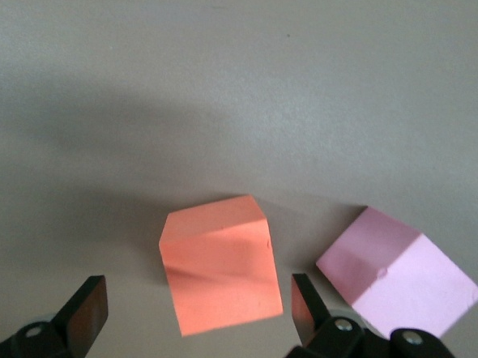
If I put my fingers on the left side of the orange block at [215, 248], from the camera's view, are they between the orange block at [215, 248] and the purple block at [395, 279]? no
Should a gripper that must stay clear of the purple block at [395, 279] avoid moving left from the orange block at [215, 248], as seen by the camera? no
